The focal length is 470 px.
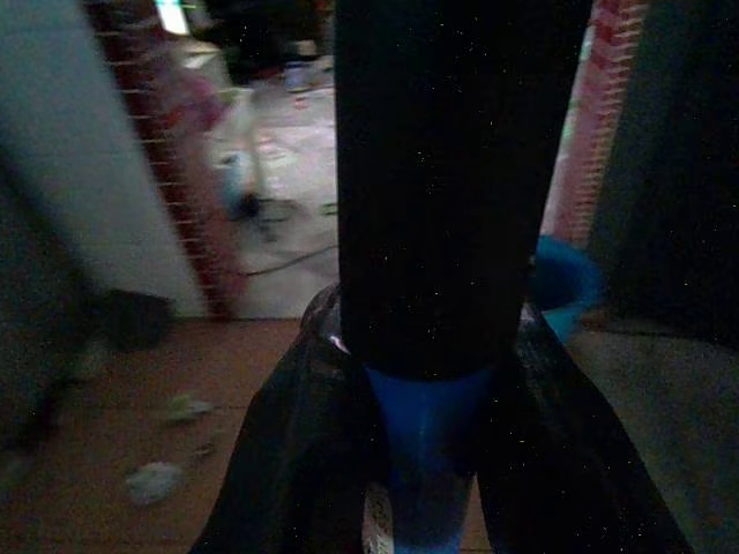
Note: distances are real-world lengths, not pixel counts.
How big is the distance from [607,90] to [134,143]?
95.3cm

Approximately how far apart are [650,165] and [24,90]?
1.257 meters

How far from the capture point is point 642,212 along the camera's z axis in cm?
100.2

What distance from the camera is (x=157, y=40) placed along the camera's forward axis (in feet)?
3.111

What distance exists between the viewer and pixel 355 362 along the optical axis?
65 mm

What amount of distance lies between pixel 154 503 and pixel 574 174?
1135mm

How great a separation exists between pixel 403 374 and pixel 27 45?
1.130 metres

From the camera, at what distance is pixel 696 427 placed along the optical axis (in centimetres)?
93.1

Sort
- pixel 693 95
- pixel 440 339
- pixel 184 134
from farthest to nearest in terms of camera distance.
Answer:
1. pixel 184 134
2. pixel 693 95
3. pixel 440 339

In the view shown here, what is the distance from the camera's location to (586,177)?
1019 millimetres

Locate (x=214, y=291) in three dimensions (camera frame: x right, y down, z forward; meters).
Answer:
(-0.406, 0.053, 1.228)

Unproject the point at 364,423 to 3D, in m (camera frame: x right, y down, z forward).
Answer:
(-0.001, 0.020, 0.063)

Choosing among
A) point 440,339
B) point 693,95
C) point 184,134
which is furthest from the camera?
point 184,134

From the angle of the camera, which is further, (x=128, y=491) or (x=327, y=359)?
(x=128, y=491)

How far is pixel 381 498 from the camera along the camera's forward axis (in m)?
0.077

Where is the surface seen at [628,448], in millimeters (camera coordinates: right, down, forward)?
(35, 24, 63)

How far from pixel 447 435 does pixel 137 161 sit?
1092 millimetres

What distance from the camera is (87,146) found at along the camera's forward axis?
0.994 m

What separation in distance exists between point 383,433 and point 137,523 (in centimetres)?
104.1

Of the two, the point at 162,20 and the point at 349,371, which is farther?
the point at 162,20

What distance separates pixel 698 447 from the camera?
90.3 cm

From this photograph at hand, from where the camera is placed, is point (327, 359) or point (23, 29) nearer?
point (327, 359)

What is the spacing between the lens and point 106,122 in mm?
954
